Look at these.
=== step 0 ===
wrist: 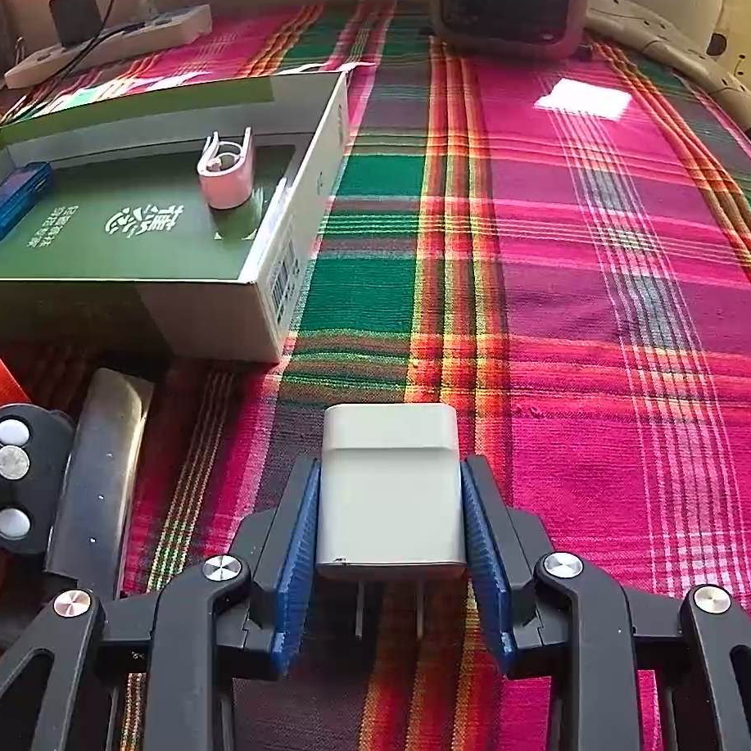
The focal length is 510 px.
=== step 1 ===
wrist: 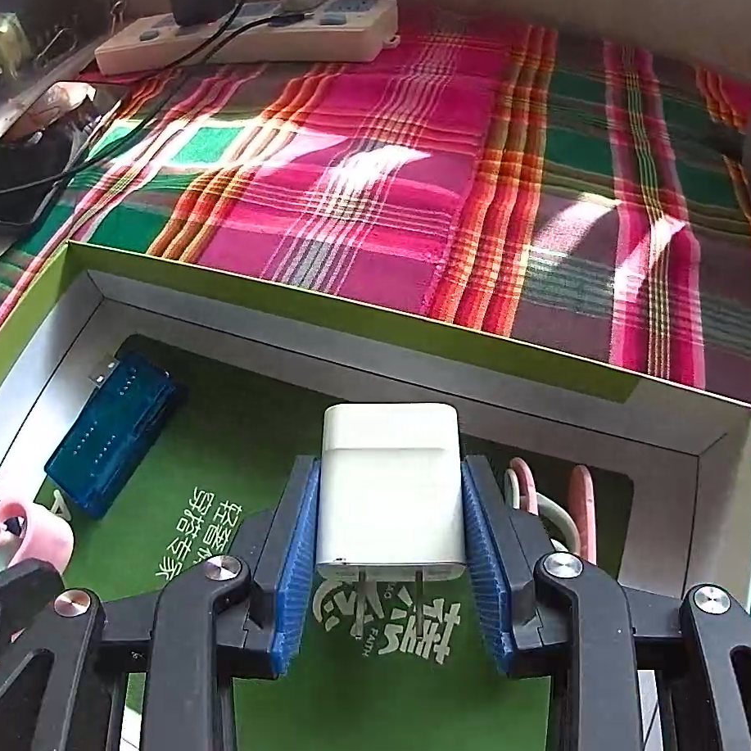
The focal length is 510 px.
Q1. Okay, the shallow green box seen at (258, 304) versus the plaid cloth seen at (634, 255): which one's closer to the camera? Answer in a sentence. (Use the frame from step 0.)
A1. Measured from the camera, the closer of the shallow green box seen at (258, 304) and the plaid cloth seen at (634, 255) is the shallow green box.

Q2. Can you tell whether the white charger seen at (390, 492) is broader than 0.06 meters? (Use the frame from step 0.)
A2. nope

